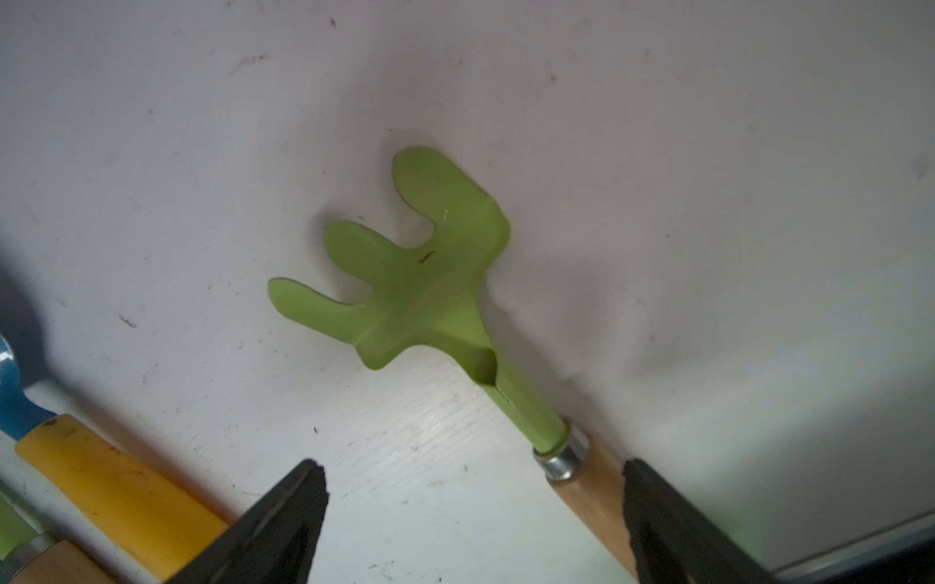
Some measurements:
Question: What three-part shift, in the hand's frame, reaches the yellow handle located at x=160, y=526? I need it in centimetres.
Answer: 12.8 centimeters to the left / 5.5 centimeters down / 1.7 centimeters forward.

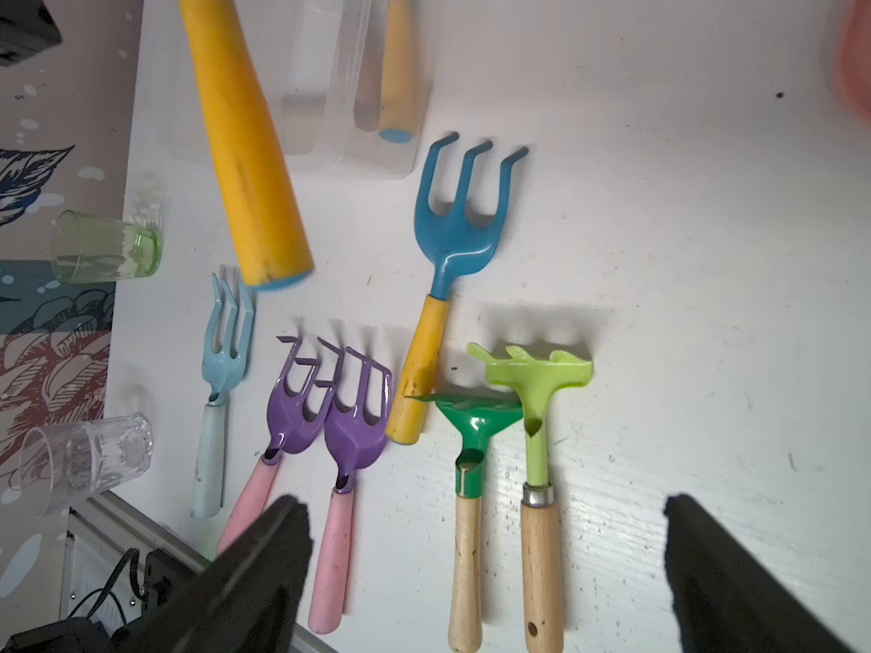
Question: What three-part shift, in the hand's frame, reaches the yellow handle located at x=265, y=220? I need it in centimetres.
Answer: 6.8 centimeters to the left / 3.9 centimeters up / 6.7 centimeters forward.

